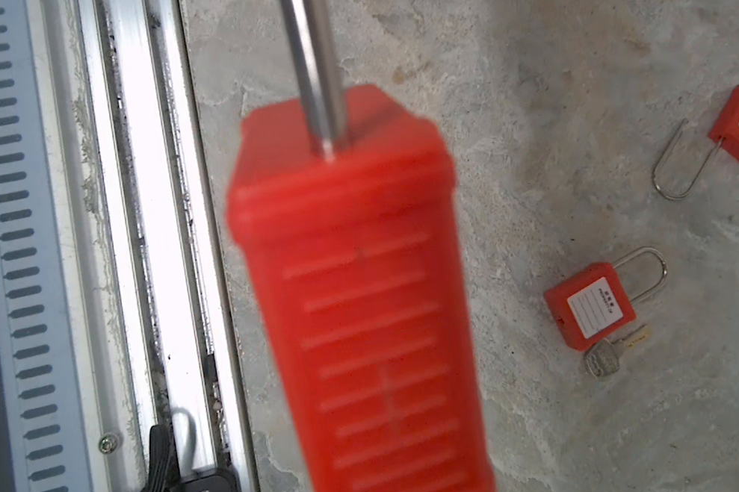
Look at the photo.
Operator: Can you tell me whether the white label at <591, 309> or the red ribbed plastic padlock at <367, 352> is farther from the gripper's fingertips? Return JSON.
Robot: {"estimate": "white label"}
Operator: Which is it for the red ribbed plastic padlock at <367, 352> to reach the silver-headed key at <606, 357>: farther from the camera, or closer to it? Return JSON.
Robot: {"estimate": "farther"}
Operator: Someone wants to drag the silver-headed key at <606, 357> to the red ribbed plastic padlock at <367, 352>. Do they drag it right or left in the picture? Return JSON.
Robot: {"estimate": "left"}
